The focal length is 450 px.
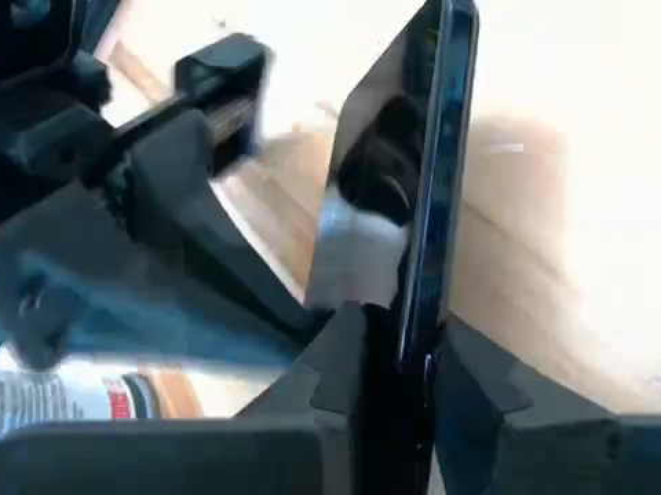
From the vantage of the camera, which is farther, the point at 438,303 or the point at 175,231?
the point at 175,231

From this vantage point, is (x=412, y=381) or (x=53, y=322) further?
(x=53, y=322)

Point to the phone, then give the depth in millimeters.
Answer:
(406, 206), 94 millimeters

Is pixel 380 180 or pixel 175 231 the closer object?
pixel 380 180

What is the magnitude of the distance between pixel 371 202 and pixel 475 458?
6.2 cm

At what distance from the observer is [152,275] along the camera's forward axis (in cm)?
13.0

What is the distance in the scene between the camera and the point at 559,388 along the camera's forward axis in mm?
64

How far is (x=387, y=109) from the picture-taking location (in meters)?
0.111

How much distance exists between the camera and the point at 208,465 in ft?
0.116

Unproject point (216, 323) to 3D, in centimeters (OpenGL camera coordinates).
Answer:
(-3.0, -2.1, -12.2)

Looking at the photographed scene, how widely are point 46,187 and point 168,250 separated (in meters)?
0.036

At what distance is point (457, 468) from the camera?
0.076m

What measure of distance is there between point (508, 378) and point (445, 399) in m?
0.017

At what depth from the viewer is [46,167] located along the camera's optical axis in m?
0.128

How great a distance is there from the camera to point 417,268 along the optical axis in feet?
0.285

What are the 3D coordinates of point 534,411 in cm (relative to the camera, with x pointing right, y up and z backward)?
(2.7, -2.2, -5.7)

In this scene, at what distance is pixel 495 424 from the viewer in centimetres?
6.1

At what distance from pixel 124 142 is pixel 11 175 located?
0.032 meters
